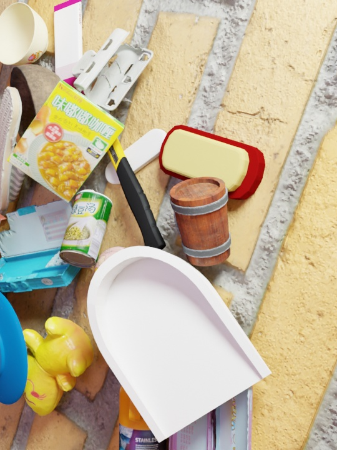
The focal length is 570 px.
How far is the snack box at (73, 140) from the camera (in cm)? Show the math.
Opposite edges: (93, 103), (38, 183)
Actual size across the view ~ 16.5 cm
Apparent size = sqrt((93 - 38)**2 + (183 - 103)**2) = 97 px
Depth = focal length * actual size / apparent size = 570 * 16.5 / 97 = 97.0 cm
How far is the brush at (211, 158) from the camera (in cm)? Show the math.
Opposite edges: (161, 145), (262, 178)
Actual size across the view ~ 16.3 cm
Apparent size = sqrt((262 - 161)**2 + (178 - 145)**2) = 106 px
Depth = focal length * actual size / apparent size = 570 * 16.3 / 106 = 87.7 cm
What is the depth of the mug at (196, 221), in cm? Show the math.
Opposite edges: (197, 177), (206, 266)
Actual size across the view ~ 13.3 cm
Apparent size = sqrt((206 - 197)**2 + (266 - 177)**2) = 89 px
Depth = focal length * actual size / apparent size = 570 * 13.3 / 89 = 85.2 cm
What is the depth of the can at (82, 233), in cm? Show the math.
Opposite edges: (96, 191), (75, 266)
Actual size across the view ~ 13.3 cm
Apparent size = sqrt((96 - 75)**2 + (266 - 191)**2) = 78 px
Depth = focal length * actual size / apparent size = 570 * 13.3 / 78 = 97.2 cm
